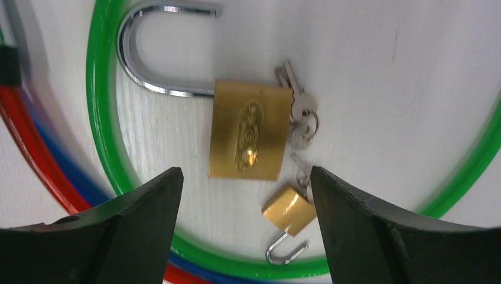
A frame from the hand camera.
the brass padlock seen at (251,112) aperture needed = 5.1 centimeters
